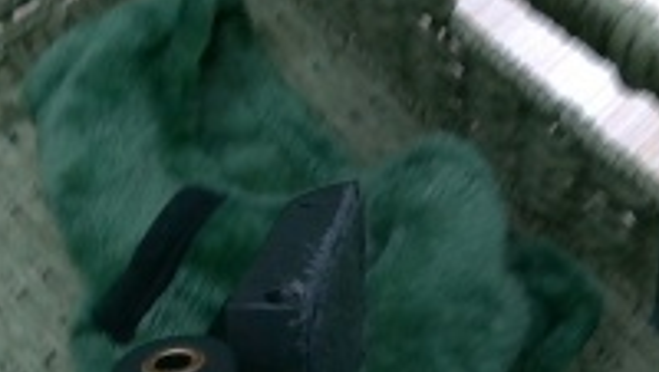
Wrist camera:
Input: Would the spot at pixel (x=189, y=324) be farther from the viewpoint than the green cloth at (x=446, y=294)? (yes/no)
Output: Yes.
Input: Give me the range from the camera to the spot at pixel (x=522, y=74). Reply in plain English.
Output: That's 7.2 inches.
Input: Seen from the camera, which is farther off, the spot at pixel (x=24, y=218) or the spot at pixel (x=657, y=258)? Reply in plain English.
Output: The spot at pixel (x=24, y=218), by depth.
